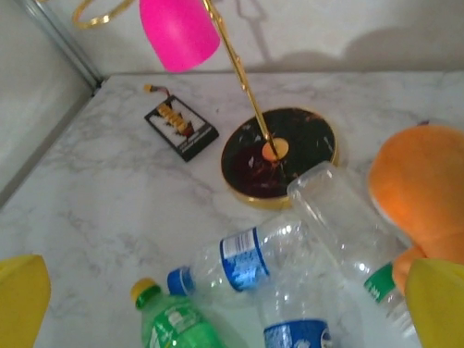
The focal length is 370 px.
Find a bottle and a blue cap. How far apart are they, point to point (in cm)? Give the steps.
Bottle: pixel (358, 240), depth ≈ 33.0 cm
Blue cap: pixel (181, 285), depth ≈ 37.5 cm
Gap in the image plane ≈ 17.7 cm
Depth gap = 37.5 - 33.0 = 4.5 cm
Distance = √(gap in the image plane² + depth gap²) = √(17.7² + 4.5²) = 18.3 cm
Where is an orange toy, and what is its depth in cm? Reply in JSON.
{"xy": [438, 183], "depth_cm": 29.5}
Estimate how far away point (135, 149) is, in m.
0.61
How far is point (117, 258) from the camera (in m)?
0.47
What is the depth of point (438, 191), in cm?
29.3
